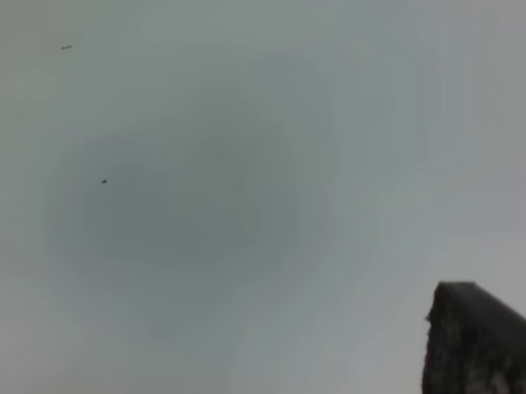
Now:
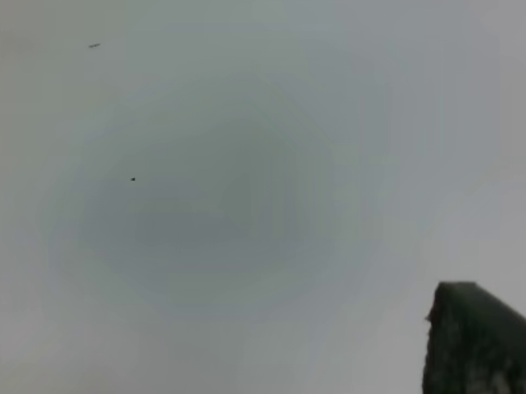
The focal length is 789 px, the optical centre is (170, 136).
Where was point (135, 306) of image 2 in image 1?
[103, 310]
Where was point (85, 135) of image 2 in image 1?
[54, 138]
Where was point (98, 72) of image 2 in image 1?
[68, 74]
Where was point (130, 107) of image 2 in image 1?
[101, 110]
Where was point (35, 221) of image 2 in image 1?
[3, 224]
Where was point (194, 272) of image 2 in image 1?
[163, 276]
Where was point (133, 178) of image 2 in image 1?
[102, 182]
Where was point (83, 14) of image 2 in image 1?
[55, 16]
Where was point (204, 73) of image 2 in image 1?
[175, 77]
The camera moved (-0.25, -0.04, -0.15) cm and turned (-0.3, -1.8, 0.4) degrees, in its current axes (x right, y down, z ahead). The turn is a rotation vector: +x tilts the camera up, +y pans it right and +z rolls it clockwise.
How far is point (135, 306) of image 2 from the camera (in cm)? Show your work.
Match in image 1: (103, 310)
Lens distortion: small
Without the rotation = (103, 310) rotated by (0.3, 1.8, -0.4) degrees = (129, 306)
Parallax in x = 129 − 135 = -6 px, too small to triangulate
Depth ≈ 41.8 cm
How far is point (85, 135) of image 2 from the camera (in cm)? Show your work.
Match in image 1: (54, 138)
Lens distortion: small
Without the rotation = (54, 138) rotated by (0.3, 1.8, -0.4) degrees = (79, 135)
Parallax in x = 79 − 85 = -6 px, too small to triangulate
Depth ≈ 49.9 cm
